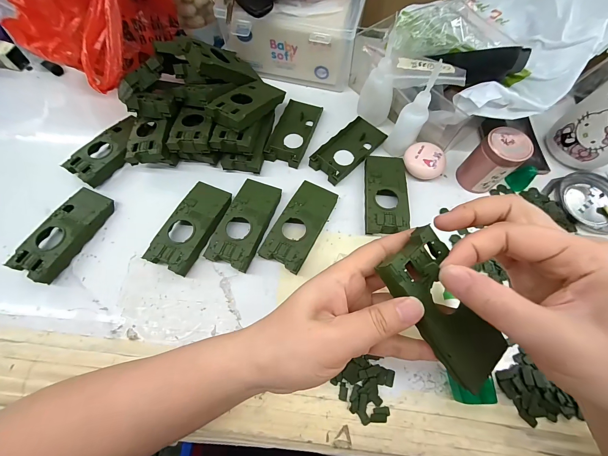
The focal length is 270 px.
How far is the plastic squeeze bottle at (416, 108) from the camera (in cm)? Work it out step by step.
Edge pixels: (442, 62), (388, 153)
True size ≈ 11.8 cm
Apparent size = √((442 - 388)² + (153 - 62)²) = 106 px
Depth = focal length × true size / apparent size = 270 × 11.8 / 106 = 30.1 cm
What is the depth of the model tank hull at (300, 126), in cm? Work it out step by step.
Edge pixels: (305, 103), (279, 160)
True size ≈ 8.2 cm
Apparent size = √((305 - 279)² + (160 - 103)²) = 63 px
Depth = focal length × true size / apparent size = 270 × 8.2 / 63 = 35.1 cm
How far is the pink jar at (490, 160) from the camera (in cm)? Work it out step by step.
Edge pixels: (460, 185), (523, 132)
True size ≈ 9.3 cm
Apparent size = √((523 - 460)² + (185 - 132)²) = 82 px
Depth = focal length × true size / apparent size = 270 × 9.3 / 82 = 30.6 cm
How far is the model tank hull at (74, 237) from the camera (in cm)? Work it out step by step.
Edge pixels: (27, 276), (107, 197)
True size ≈ 12.3 cm
Apparent size = √((107 - 27)² + (276 - 197)²) = 112 px
Depth = focal length × true size / apparent size = 270 × 12.3 / 112 = 29.7 cm
